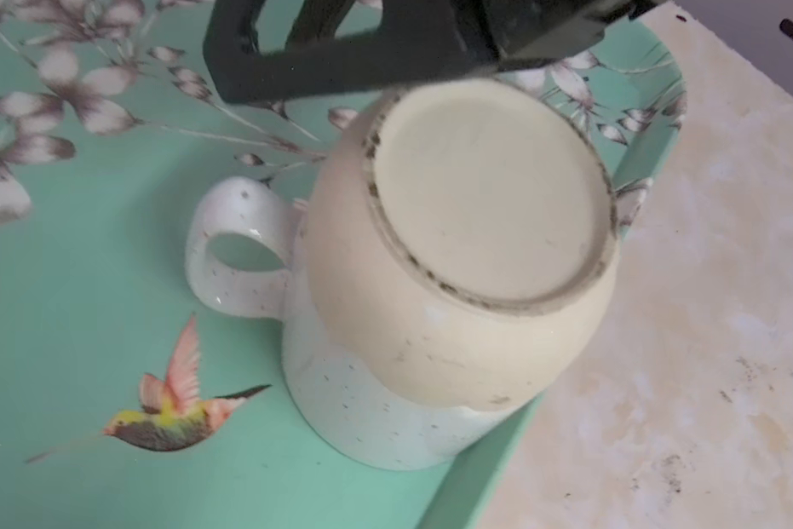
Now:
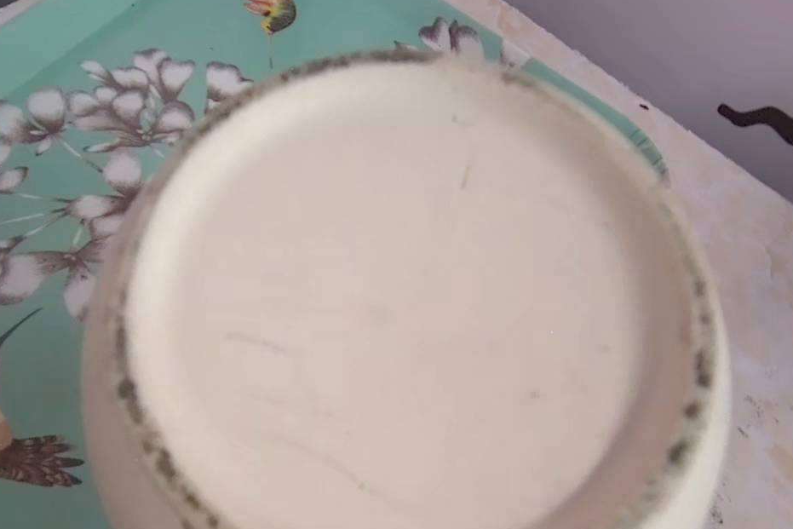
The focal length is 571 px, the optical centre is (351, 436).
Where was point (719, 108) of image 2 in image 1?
[781, 24]
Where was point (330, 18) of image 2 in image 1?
out of view
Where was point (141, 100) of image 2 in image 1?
out of view
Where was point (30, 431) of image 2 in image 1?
out of view
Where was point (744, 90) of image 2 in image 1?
out of view
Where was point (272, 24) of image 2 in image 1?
out of view
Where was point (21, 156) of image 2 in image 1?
out of view
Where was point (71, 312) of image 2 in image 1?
out of view
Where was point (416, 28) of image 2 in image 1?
out of view
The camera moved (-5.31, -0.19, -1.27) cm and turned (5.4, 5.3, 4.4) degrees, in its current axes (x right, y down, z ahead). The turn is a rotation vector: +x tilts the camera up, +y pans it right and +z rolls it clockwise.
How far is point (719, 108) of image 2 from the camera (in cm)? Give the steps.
Match in image 1: (781, 24)
Lens distortion: small, but non-square pixels can throw off triangulation
Depth by eye ~ 43.7 cm
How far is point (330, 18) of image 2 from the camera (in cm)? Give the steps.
Match in image 1: out of view, so can't triangulate
Depth by eye ~ 32.7 cm
